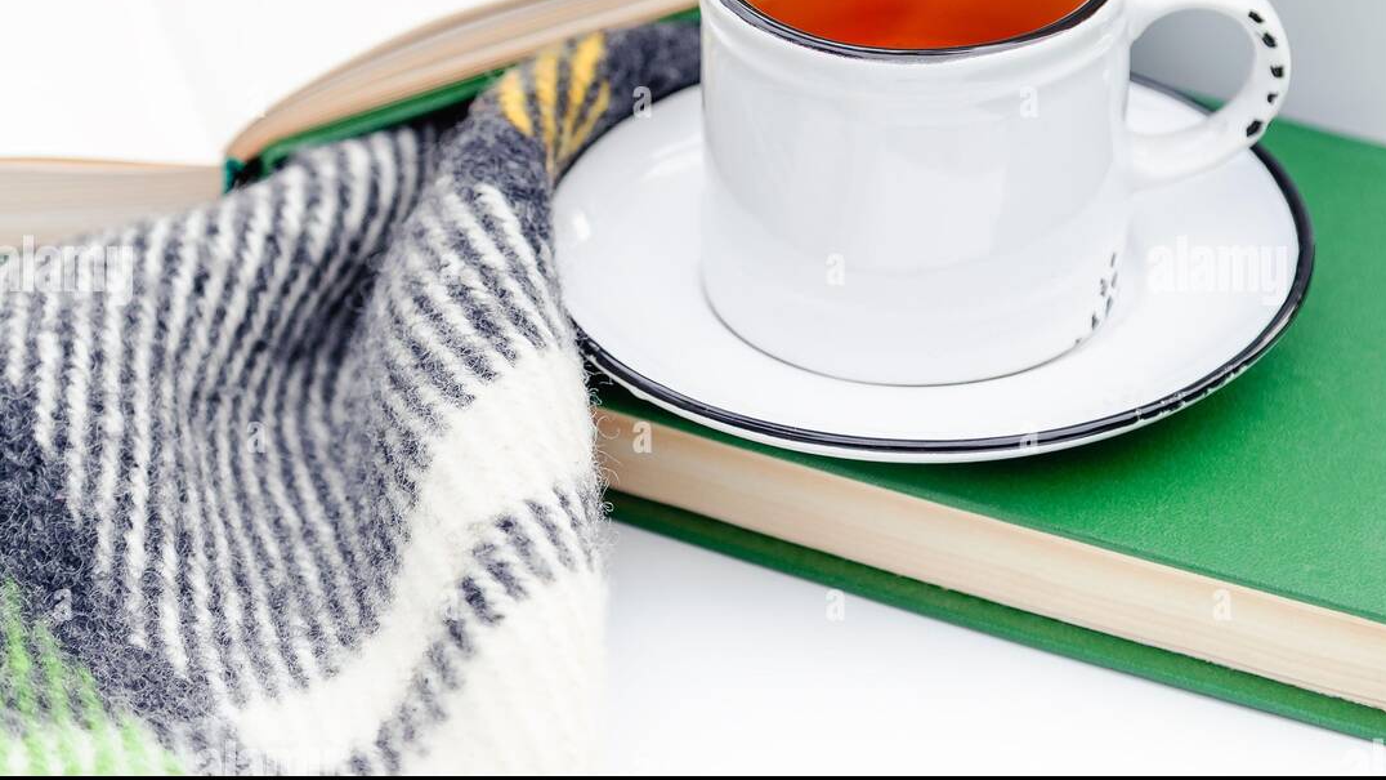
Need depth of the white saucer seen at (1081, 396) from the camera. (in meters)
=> Approximately 0.578 meters
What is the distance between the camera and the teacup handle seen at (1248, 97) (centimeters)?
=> Approximately 60.8 centimeters
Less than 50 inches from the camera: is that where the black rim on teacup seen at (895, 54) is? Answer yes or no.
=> Yes
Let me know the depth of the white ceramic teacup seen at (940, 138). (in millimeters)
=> Approximately 558 millimeters
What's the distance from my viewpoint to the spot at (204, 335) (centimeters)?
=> Approximately 60.4 centimeters
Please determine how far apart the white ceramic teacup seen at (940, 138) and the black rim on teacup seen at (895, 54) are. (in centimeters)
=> Approximately 1.8 centimeters
